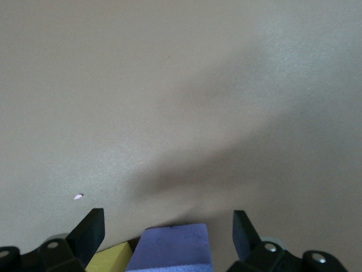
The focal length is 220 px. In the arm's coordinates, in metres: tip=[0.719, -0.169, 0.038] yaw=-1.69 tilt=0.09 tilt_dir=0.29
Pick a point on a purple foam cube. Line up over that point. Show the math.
Purple foam cube: pixel (170, 249)
Going straight down, the gripper lands at: (173, 204)
Offset right in the image ≈ 0.000 m
Offset up in the image ≈ -0.023 m
Image right, in the arm's axes = (cos(yaw), sin(yaw)) = (cos(-1.69), sin(-1.69)) = (-0.119, -0.993)
Image up, in the arm's axes = (-sin(yaw), cos(yaw)) = (0.993, -0.119)
Move = offset right * image right + offset up * image up = 0.000 * (-0.119, -0.993) + (-0.023) * (0.993, -0.119) = (-0.023, 0.003) m
New position = tip + move = (0.719, -0.169) + (-0.023, 0.003) = (0.696, -0.166) m
Distance to move = sqrt((-0.023)^2 + 0.003^2) = 0.023 m
Lined up before the move (within 0.02 m)? 0.023 >= 0.02, so no
